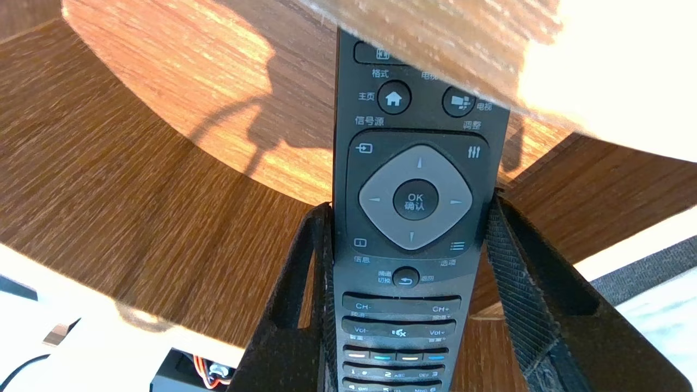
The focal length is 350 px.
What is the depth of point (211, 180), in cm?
21.5
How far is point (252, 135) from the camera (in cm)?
20.7
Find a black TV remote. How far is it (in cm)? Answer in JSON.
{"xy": [420, 135], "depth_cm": 9.3}
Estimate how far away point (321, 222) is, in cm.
10.2
